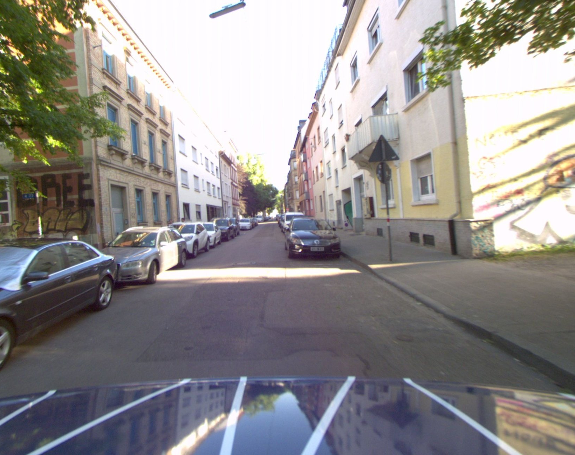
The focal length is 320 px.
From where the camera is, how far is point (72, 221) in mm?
11831

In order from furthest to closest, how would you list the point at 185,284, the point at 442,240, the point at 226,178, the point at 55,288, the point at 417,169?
the point at 226,178 → the point at 417,169 → the point at 442,240 → the point at 185,284 → the point at 55,288

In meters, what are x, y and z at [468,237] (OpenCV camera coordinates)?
(4.31, 0.23, 8.51)

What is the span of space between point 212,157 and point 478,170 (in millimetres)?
32764

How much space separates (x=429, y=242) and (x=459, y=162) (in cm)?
272

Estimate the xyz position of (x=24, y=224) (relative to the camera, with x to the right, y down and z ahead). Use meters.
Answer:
(-10.91, -0.11, 11.78)

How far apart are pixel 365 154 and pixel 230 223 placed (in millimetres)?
12436

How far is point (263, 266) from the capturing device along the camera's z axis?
10.3 metres

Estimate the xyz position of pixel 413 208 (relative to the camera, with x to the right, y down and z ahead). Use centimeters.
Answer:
(426, -67, 1185)

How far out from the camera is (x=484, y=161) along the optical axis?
8.41 m

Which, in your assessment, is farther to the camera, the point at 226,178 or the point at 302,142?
the point at 302,142

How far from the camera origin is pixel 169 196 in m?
21.3

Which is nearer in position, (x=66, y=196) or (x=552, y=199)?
(x=552, y=199)

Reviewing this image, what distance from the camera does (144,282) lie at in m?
7.58

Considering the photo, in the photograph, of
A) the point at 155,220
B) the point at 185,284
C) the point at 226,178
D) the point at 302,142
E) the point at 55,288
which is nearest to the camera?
the point at 55,288

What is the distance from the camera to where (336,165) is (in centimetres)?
2439

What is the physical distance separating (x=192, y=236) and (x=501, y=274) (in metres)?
10.4

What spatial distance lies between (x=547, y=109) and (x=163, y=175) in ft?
60.2

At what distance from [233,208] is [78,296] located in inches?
1936

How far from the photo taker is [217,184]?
3940cm

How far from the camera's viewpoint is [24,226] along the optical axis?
1176cm

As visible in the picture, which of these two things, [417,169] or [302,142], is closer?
[417,169]

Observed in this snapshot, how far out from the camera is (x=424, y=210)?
36.4ft
